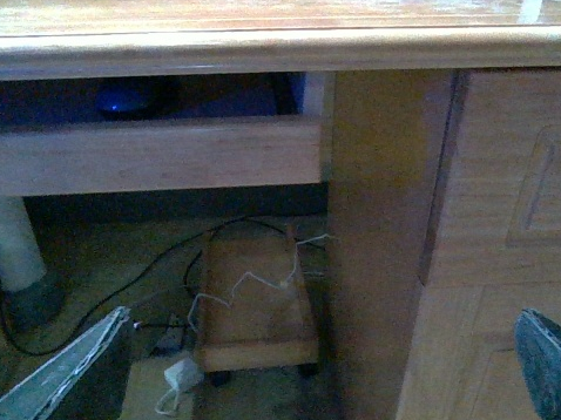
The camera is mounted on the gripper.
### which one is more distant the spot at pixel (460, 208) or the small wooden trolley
the small wooden trolley

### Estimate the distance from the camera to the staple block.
I can't tell, because I don't see any staple block.

